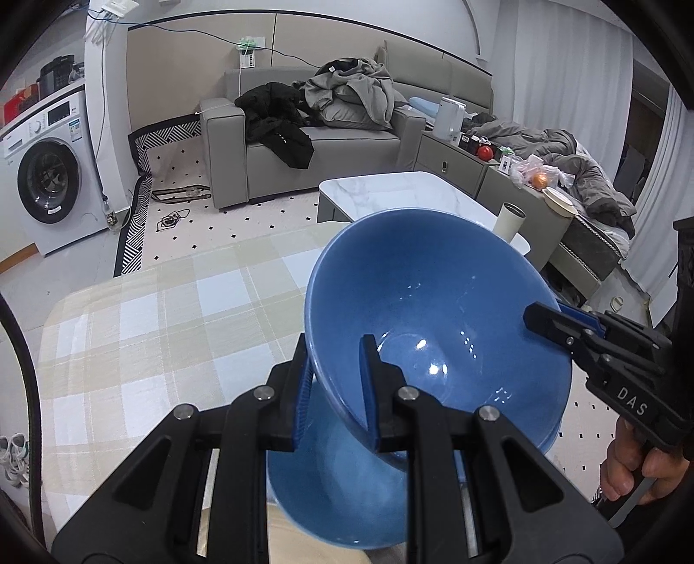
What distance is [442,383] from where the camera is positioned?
20.3 cm

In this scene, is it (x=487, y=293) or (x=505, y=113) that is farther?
(x=505, y=113)

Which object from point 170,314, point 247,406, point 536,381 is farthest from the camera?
point 170,314

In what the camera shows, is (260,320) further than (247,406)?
Yes

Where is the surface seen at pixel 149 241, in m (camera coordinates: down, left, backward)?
(-0.226, 1.248, -1.455)

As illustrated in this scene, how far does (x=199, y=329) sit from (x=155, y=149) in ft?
7.289

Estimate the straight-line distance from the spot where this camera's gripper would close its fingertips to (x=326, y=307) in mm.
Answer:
23

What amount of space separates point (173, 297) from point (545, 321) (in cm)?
57.8

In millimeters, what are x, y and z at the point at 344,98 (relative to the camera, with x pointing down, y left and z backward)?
(-1353, -63, -1725)

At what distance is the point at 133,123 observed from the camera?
4.479 feet

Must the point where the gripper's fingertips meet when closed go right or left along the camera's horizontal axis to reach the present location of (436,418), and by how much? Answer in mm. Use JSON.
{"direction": "right", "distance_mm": 31}

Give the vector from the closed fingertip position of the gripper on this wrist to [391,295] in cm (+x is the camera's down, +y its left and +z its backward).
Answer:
(-1.7, -4.7, -8.7)

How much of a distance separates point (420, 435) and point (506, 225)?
105.8cm

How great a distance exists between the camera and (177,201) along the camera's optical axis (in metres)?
1.815

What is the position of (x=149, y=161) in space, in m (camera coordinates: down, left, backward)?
(-1.004, 1.652, -1.778)

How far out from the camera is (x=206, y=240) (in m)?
1.508

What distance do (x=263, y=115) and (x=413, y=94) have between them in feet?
5.784

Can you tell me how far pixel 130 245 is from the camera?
54.67 inches

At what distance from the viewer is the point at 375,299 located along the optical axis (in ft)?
0.671

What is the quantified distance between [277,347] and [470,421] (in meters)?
0.388

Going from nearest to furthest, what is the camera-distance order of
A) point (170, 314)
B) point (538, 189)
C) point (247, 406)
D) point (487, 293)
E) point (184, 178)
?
point (247, 406)
point (487, 293)
point (170, 314)
point (538, 189)
point (184, 178)

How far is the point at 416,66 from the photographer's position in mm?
2116

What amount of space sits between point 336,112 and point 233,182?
37.41 inches

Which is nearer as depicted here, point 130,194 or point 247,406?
point 247,406

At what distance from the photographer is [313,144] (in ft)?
5.306

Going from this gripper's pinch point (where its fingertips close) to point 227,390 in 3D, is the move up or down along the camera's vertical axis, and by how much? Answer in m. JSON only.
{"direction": "down", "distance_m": 0.142}

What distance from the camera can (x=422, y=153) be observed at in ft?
5.597
